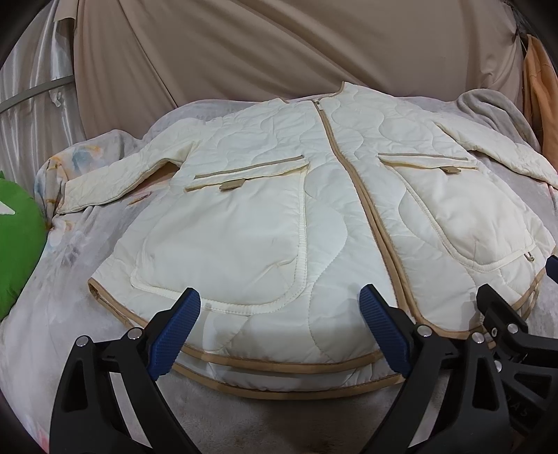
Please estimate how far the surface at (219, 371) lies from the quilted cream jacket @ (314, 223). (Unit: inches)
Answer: around 5.0 inches
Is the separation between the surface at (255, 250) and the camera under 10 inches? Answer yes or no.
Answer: yes
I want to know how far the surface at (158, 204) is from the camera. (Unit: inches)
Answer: around 9.4 inches
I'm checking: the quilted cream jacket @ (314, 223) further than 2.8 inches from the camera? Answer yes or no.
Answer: yes
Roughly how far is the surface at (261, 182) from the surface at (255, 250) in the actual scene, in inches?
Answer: around 3.8 inches
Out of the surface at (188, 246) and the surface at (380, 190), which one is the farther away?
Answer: the surface at (380, 190)
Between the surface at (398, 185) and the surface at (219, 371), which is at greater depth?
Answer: the surface at (398, 185)
